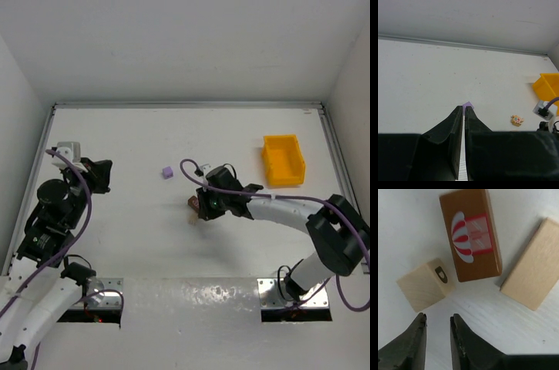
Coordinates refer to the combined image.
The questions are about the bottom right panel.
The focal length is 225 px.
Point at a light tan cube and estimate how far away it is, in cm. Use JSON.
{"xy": [425, 283], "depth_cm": 16.3}
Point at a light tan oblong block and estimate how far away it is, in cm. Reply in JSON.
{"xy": [543, 264], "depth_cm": 15.2}
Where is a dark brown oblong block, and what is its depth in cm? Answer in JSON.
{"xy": [470, 231], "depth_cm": 14.2}
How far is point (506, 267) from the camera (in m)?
0.17
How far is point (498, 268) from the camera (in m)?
0.14
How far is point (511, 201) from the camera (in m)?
0.16
